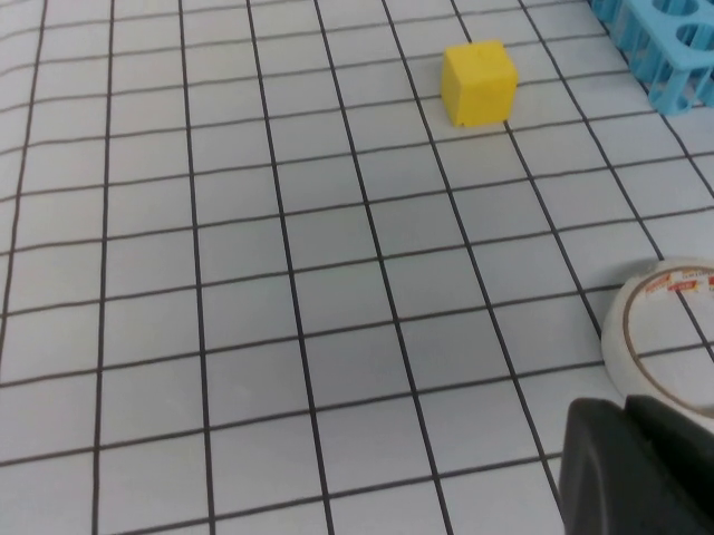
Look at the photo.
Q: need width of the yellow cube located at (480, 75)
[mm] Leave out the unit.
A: 49
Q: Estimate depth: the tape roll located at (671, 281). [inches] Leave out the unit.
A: 14.0
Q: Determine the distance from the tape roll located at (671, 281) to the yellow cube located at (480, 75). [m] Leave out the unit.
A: 0.169
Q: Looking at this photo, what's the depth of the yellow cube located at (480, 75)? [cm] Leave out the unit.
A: 42.3
